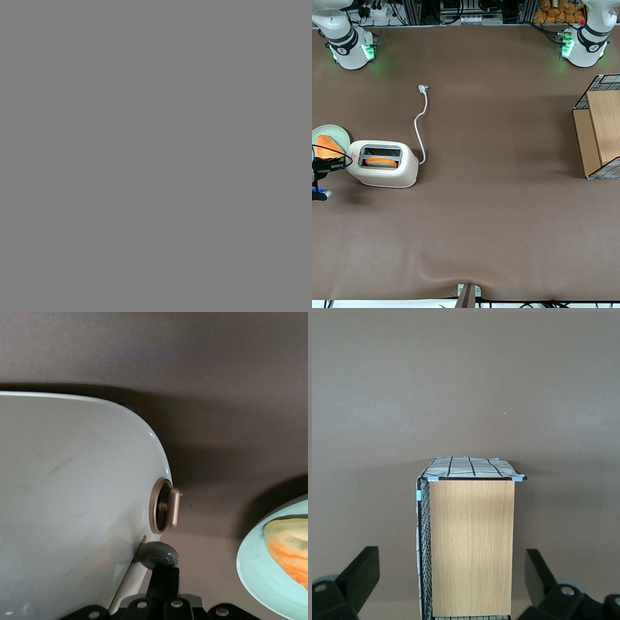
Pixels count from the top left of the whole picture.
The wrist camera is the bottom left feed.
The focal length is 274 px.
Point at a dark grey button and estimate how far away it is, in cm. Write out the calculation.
Location: (156, 555)
Opposite edges: (137, 550), (177, 563)
Span in the image = √((177 - 137)² + (563 - 550)²) = 42 px
Actual span ≈ 2.4 cm
Distance = focal length · actual span / span in the image = 274 · 2.4 / 42 = 15.7 cm
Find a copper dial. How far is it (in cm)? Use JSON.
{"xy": [166, 506], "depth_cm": 18.9}
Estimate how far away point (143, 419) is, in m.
0.20
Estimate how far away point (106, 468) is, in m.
0.15
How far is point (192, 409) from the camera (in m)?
0.19
